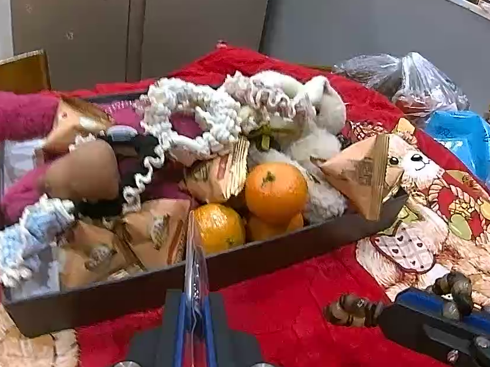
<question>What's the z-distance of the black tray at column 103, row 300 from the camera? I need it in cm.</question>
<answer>18.8 centimeters</answer>
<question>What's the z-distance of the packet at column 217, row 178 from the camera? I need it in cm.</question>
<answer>22.9 centimeters</answer>
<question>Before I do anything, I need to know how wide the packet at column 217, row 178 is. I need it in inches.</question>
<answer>1.7 inches</answer>
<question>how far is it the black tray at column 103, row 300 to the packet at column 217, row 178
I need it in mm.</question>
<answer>103 millimeters</answer>
